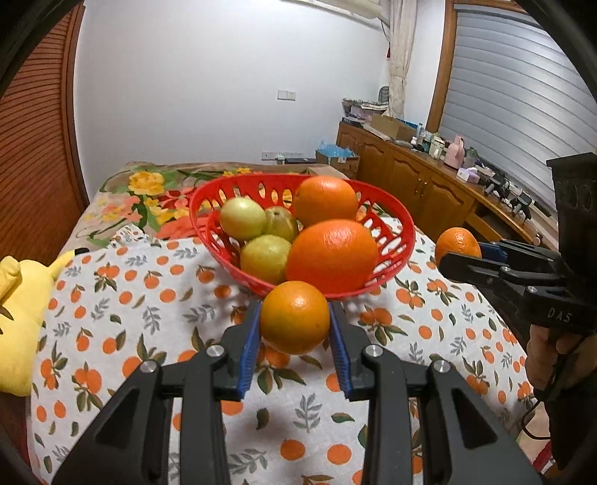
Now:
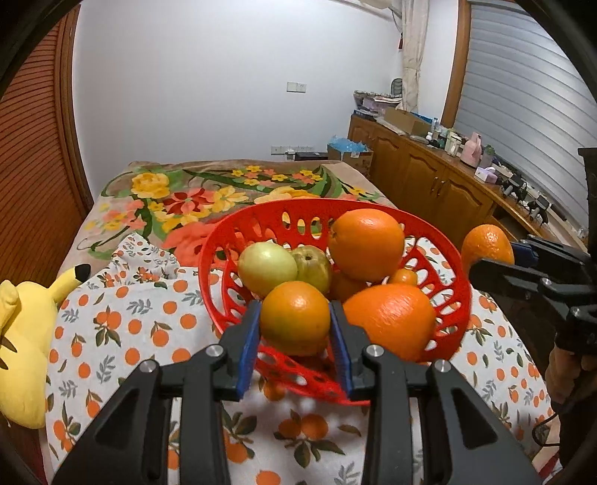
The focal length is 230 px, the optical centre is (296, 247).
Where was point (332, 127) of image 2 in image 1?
[321, 134]
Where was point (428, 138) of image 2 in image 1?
[413, 143]
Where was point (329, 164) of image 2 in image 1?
[315, 167]
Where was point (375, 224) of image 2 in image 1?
[332, 186]
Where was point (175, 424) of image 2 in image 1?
[154, 349]
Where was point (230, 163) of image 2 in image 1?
[221, 165]
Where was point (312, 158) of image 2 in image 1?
[300, 162]
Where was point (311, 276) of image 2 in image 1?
[278, 227]
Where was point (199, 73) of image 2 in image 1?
[195, 80]
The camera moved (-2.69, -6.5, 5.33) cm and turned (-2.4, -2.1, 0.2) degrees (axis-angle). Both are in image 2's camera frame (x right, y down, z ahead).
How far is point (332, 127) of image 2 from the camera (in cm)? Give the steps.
In image 1: (321, 134)
Lens distortion: too large to triangulate
Depth ≈ 198.7 cm
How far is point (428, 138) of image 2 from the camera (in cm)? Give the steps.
In image 1: (413, 143)
Lens distortion: too large to triangulate
Depth ≈ 138.7 cm
